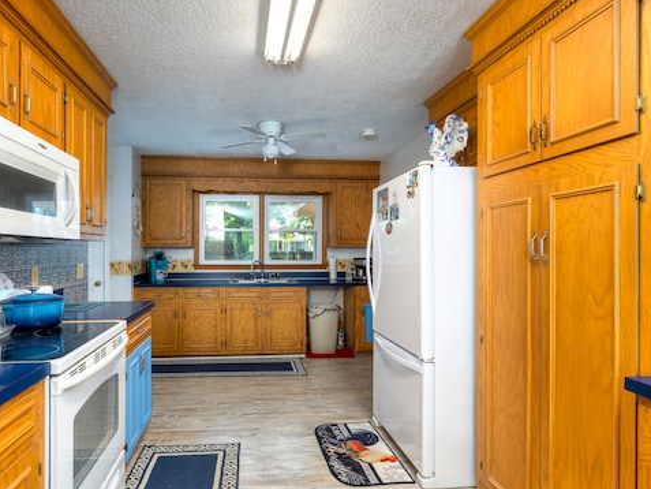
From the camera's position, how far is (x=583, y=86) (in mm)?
1494

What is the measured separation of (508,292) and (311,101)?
77.3 inches

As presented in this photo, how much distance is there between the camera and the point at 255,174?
15.5 feet

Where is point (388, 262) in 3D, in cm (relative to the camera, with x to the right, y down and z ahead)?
(38, 12, 249)

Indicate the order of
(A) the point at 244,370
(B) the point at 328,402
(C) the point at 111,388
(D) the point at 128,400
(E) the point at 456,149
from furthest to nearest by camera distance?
1. (A) the point at 244,370
2. (B) the point at 328,402
3. (E) the point at 456,149
4. (D) the point at 128,400
5. (C) the point at 111,388

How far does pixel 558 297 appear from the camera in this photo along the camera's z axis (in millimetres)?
1569

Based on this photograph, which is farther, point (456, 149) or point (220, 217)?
point (220, 217)

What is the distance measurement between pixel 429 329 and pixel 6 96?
7.14 ft

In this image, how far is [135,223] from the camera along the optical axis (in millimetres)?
4161

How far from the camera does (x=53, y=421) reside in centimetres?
118

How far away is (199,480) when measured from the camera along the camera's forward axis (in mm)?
1988

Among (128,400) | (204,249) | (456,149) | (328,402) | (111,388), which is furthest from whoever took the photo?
(204,249)

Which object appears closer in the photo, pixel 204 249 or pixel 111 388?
pixel 111 388

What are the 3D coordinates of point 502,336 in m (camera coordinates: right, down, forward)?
(0.80, 0.43, 1.87)

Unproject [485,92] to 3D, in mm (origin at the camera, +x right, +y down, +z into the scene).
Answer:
(780, -757, 2073)

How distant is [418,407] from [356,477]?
1.69ft

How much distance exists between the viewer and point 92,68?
225cm

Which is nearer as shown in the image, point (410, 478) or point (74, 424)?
point (74, 424)

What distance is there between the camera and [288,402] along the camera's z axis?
3.14 meters

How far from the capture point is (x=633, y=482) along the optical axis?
1.25m

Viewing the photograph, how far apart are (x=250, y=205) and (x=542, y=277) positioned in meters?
3.90

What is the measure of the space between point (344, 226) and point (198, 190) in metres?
1.89

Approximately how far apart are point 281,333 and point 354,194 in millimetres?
1975
